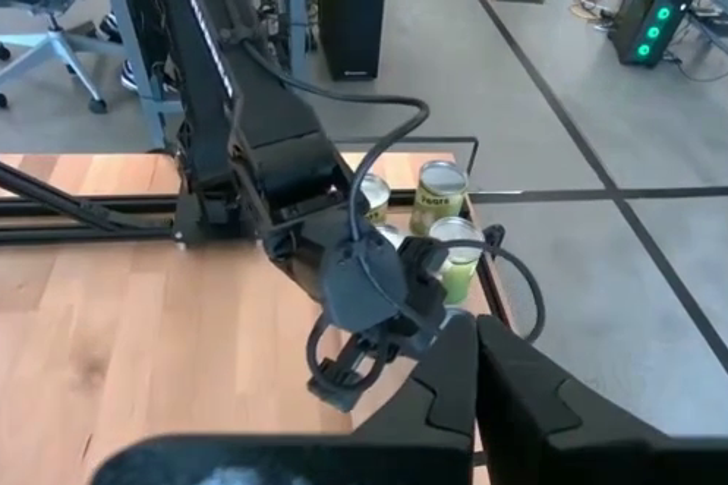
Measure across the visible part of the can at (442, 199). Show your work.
Actual size ≈ 6.3 cm
Edges: (416, 194), (462, 204)
Size in pixels = √((462 − 416)² + (204 − 194)²) = 47 px
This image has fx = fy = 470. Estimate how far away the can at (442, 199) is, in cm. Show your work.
Distance = focal length × actual size / size in pixels = 470 × 6.3 / 47 = 63.0 cm
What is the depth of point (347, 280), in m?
0.313
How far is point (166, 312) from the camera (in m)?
0.607
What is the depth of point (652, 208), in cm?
232.4
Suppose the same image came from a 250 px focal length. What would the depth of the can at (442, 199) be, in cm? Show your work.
Distance = focal length × actual size / size in pixels = 250 × 6.3 / 47 = 33.5 cm
